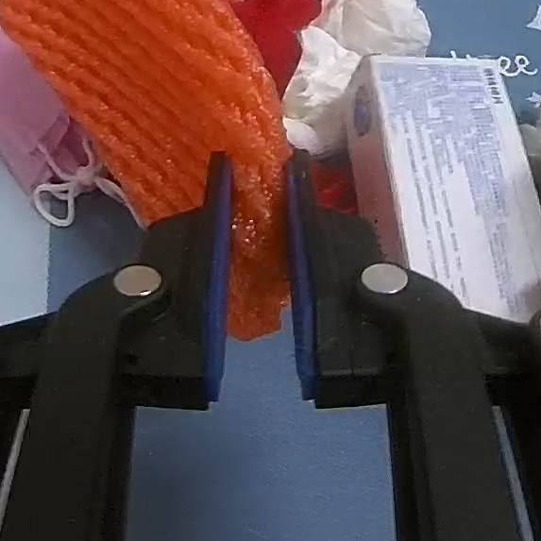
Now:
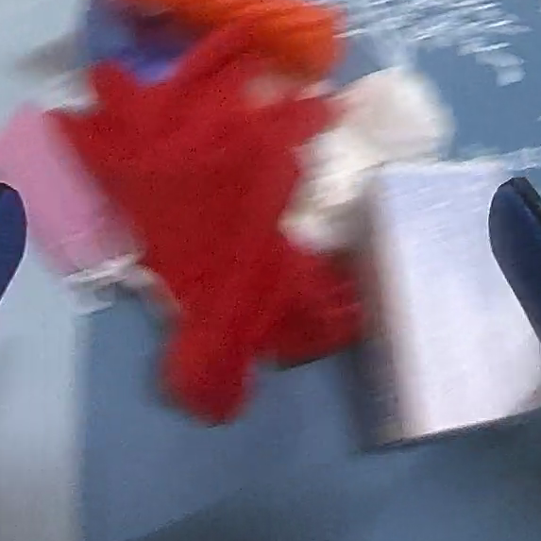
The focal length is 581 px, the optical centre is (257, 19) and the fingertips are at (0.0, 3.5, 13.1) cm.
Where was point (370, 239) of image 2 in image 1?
[353, 140]
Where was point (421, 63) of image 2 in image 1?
out of view
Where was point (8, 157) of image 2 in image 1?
out of view
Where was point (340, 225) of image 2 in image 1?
[319, 128]
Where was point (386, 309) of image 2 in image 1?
[379, 206]
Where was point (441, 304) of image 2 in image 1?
[439, 200]
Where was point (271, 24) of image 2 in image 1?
out of view
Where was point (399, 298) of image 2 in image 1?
[395, 194]
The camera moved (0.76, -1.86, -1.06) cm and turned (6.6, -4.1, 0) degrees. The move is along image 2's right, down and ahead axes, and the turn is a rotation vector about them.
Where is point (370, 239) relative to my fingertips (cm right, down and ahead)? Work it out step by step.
Same point in image 1: (353, 140)
Lens distortion: too large to triangulate
Depth by eye ≈ 19.9 cm
Right of the camera ≈ 4.1 cm
Down from the camera ≈ 8.1 cm
From the fingertips = (right, down, depth) - fingertips = (4.1, 8.1, 19.9) - (0.0, 3.5, 13.1) = (4.1, 4.6, 6.8) cm
Between the fingers? no
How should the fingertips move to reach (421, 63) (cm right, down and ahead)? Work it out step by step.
Same point in image 1: out of view, so can't triangulate
Depth by eye ≈ 35.1 cm
Right of the camera ≈ 10.2 cm
Down from the camera ≈ 2.8 cm
From the fingertips = (right, down, depth) - fingertips = (10.2, 2.8, 35.1) - (0.0, 3.5, 13.1) = (10.2, -0.7, 22.0) cm
Between the fingers? no
